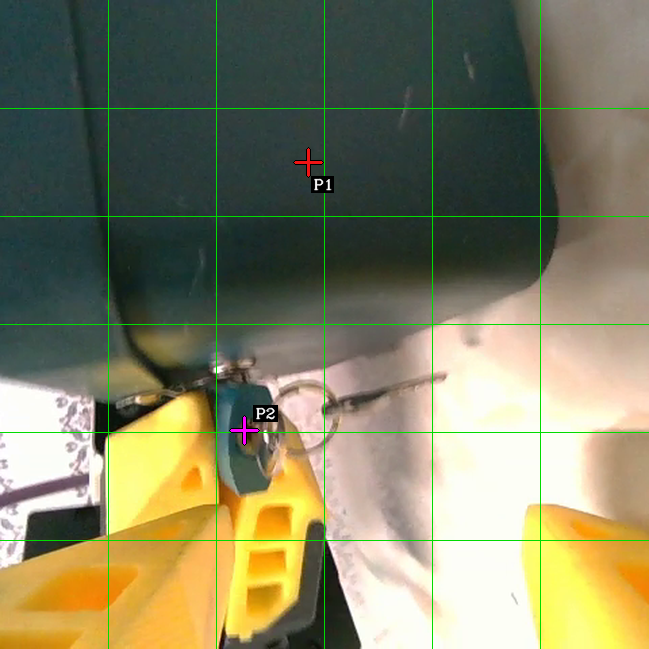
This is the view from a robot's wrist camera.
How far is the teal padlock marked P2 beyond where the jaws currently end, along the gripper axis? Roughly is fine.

33 mm

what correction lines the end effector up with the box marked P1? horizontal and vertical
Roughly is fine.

9 mm left, 63 mm up

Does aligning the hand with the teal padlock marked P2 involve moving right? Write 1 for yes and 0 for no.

0

